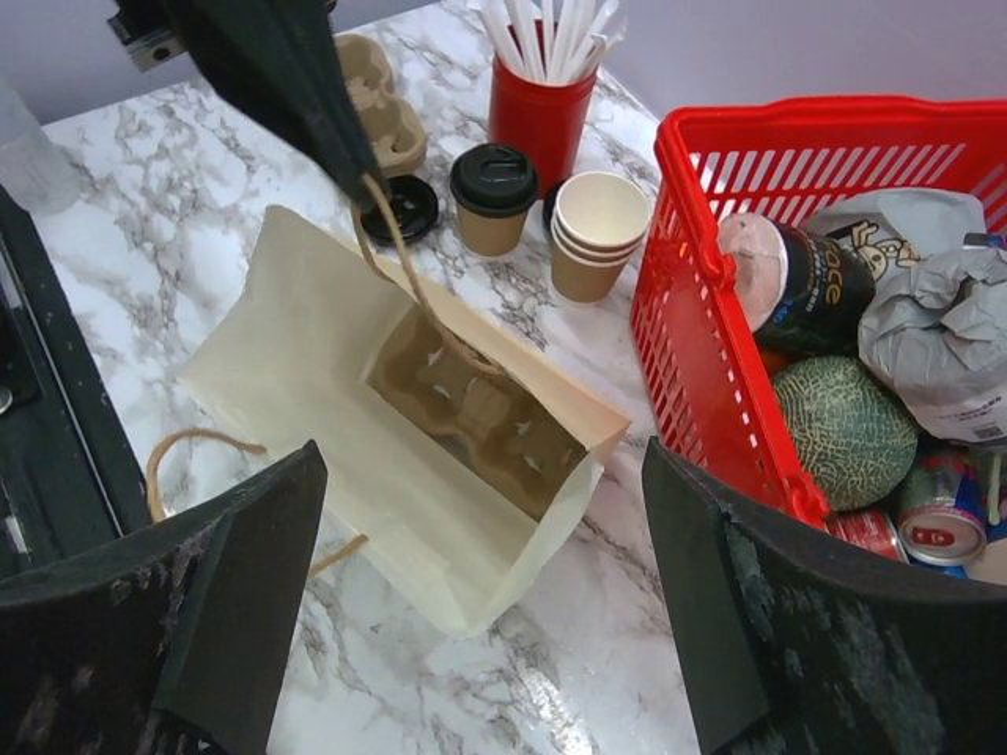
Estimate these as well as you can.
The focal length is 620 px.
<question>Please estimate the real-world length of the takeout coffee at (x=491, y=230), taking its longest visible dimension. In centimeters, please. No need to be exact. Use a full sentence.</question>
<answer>Based on the photo, the length of the takeout coffee at (x=491, y=230) is estimated at 11 cm.</answer>
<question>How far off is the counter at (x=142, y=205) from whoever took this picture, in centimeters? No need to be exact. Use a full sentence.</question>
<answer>Measured from the camera, the counter at (x=142, y=205) is 67 cm away.</answer>
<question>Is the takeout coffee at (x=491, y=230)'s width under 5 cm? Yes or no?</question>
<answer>no</answer>
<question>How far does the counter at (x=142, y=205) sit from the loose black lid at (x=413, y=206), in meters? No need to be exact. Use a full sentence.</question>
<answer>A string stretched from the loose black lid at (x=413, y=206) to the counter at (x=142, y=205) would measure 0.30 m.</answer>
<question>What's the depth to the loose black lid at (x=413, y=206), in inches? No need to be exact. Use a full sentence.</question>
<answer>From the viewpoint of this photo, the loose black lid at (x=413, y=206) is 27 in away.</answer>
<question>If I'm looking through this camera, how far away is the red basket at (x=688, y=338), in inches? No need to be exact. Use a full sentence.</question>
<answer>Seen from the camera, the red basket at (x=688, y=338) lies at a depth of 19 in.</answer>
